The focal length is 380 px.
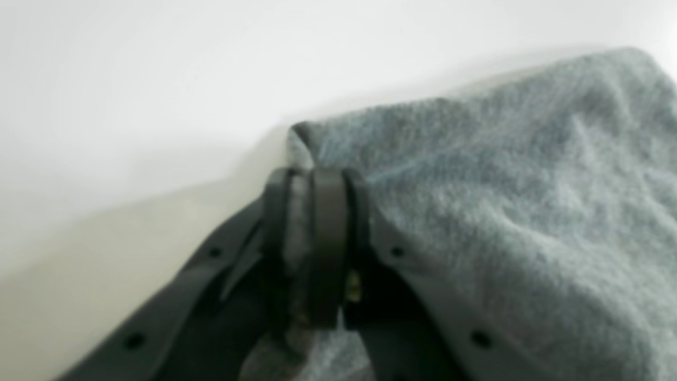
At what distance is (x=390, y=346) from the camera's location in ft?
0.267

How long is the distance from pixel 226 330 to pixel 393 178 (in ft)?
0.256

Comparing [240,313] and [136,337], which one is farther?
[240,313]

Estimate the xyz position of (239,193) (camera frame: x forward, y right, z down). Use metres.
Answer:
(0.121, -0.032, 0.001)

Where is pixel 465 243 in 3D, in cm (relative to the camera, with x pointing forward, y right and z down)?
(13.4, 4.4, 1.9)

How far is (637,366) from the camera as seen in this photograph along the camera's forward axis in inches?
5.26

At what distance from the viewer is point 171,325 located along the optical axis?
0.061m

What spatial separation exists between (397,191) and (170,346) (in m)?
0.094

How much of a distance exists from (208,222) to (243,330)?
4.3 centimetres

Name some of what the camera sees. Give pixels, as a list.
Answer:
- T-shirt (554, 225)

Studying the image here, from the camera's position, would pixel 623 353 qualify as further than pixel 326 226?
Yes

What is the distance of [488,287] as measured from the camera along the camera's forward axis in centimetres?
13.5

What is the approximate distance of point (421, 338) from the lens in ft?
0.223

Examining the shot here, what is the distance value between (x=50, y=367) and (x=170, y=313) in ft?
0.229

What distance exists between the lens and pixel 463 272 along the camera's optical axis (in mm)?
134

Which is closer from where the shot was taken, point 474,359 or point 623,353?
point 474,359

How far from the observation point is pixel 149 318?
0.205 feet

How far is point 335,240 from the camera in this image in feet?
0.297
